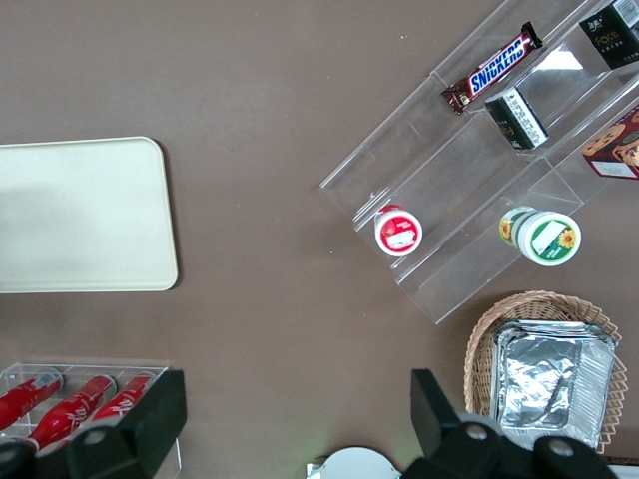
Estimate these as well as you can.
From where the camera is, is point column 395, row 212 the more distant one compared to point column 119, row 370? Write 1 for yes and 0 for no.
0
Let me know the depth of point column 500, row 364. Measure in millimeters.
559 mm.
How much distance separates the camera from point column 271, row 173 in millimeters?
598 mm.
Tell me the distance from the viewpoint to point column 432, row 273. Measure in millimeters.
611 mm.
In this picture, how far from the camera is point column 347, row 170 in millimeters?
586 mm.
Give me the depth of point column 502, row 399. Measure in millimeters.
565 mm.
